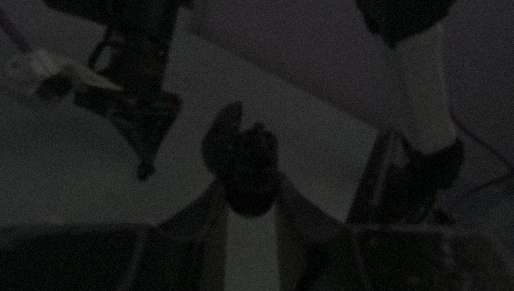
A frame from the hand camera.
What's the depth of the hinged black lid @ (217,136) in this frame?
It's 120 millimetres away.
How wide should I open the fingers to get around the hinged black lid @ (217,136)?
roughly 14 millimetres
